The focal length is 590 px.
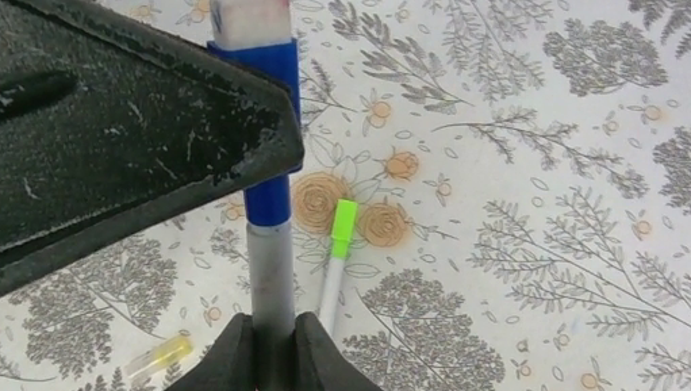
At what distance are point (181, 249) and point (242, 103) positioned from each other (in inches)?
11.05

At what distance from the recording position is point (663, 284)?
35.7 centimetres

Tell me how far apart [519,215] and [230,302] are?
7.15 inches

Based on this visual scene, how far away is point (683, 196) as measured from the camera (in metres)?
0.371

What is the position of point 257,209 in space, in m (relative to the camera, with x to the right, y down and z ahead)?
(-0.019, 0.003, 0.126)

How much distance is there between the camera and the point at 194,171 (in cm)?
8.8

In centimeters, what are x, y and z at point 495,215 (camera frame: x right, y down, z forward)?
(8.9, 1.3, 36.4)

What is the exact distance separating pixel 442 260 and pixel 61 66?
299 millimetres

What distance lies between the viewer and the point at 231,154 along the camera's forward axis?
90 millimetres

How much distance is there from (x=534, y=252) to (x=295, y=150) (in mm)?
293

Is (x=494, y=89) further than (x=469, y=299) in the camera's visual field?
Yes

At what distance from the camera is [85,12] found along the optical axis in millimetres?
78

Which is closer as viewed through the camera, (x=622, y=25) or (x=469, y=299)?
(x=469, y=299)

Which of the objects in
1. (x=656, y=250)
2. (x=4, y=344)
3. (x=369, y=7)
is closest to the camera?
(x=4, y=344)

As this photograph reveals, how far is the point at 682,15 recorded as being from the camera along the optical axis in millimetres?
403

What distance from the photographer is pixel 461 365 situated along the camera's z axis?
0.340 meters

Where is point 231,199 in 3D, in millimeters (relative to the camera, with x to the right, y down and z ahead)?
(-71, 3, 361)

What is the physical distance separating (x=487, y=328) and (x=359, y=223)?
97 mm

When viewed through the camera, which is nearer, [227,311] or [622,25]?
[227,311]

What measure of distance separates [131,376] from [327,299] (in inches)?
4.96

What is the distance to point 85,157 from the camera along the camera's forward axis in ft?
0.270

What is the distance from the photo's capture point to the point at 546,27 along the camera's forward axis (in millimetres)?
398

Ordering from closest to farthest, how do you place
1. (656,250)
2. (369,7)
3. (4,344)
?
(4,344)
(656,250)
(369,7)
